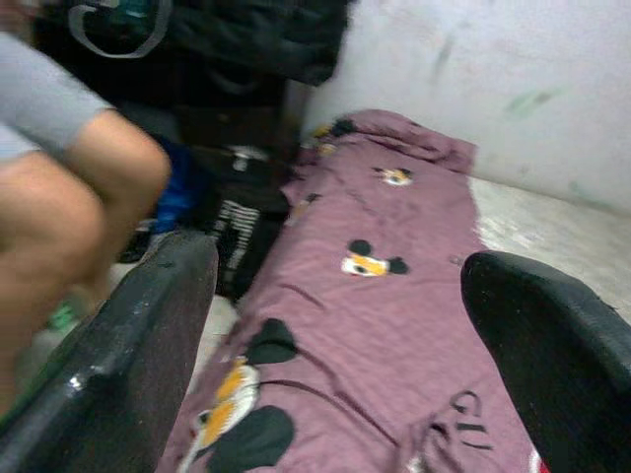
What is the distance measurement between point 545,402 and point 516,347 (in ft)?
0.038

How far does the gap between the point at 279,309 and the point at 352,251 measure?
23.5cm

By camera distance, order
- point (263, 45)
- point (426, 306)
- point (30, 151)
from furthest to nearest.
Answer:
point (263, 45) > point (426, 306) > point (30, 151)

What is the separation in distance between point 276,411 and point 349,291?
27.0 centimetres

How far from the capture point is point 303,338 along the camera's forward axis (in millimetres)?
579

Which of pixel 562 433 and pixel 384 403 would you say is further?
pixel 384 403

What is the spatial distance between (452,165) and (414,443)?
1025mm

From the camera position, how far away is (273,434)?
1.469ft

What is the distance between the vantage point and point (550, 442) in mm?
70

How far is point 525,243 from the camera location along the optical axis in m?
1.035

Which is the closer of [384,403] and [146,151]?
[384,403]

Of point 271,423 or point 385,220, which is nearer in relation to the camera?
point 271,423

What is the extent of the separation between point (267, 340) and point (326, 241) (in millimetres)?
296

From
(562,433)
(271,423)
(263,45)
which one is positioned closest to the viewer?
(562,433)

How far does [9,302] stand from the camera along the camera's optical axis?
55.0 centimetres

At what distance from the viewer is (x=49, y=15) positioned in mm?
938

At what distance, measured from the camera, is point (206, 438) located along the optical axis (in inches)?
19.27

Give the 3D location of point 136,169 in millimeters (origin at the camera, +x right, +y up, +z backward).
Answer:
(-323, 117, -707)

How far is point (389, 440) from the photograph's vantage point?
44.8 centimetres

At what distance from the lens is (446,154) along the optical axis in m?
1.284

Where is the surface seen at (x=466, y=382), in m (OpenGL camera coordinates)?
(0.208, -0.207, -0.563)

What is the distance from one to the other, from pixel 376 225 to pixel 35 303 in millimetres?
641

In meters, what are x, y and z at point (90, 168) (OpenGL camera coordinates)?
(-0.397, 0.117, -0.692)
